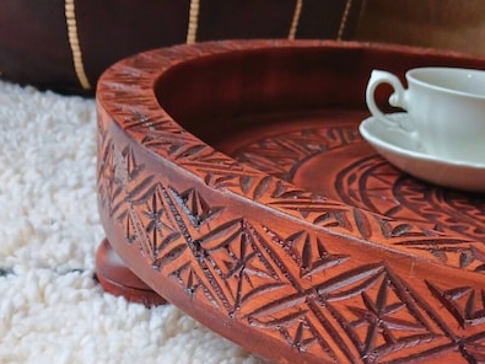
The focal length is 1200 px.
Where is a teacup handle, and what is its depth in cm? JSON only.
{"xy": [382, 80], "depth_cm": 79.4}
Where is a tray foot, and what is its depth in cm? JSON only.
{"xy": [122, 278], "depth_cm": 74.6}
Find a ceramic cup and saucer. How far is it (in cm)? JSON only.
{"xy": [474, 128], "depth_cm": 73.8}
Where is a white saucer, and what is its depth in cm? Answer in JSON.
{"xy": [462, 172], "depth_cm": 72.7}
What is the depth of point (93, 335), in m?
0.711
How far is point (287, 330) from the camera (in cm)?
60.0
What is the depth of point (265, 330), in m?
0.607
